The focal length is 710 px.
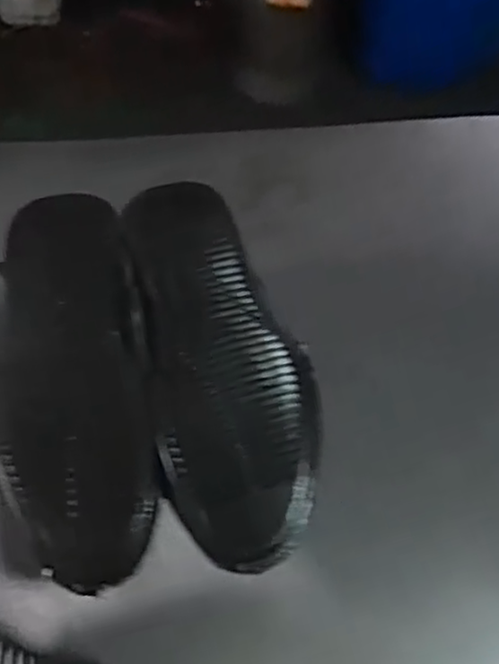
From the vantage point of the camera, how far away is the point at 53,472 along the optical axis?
437mm

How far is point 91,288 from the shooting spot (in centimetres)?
50.6

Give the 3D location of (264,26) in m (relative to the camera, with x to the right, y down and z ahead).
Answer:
(0.034, -0.735, 1.762)

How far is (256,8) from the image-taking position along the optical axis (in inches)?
69.55

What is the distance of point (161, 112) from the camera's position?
2015 millimetres

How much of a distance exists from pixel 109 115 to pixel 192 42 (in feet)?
1.116

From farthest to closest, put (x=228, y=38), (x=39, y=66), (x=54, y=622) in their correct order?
1. (x=39, y=66)
2. (x=228, y=38)
3. (x=54, y=622)

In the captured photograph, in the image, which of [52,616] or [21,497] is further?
[52,616]

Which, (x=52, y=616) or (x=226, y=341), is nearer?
(x=226, y=341)

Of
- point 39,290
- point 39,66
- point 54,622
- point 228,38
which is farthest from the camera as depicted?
point 39,66

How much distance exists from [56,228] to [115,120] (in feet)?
5.409

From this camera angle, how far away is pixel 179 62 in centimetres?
192.1

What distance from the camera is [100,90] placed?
2.030 meters

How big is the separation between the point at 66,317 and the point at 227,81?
1.557 m

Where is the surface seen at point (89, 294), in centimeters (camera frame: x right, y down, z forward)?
(-11.4, -2.6, 50.2)

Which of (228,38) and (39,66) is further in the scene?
(39,66)

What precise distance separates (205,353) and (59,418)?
10.9 cm

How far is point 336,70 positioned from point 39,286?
1.756 meters

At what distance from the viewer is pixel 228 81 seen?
1.900 m

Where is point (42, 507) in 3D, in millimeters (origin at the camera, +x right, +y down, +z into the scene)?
(-129, 109, 432)

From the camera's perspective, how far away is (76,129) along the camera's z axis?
83.01 inches

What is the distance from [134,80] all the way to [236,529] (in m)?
1.779

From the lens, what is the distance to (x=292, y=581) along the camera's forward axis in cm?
68.3
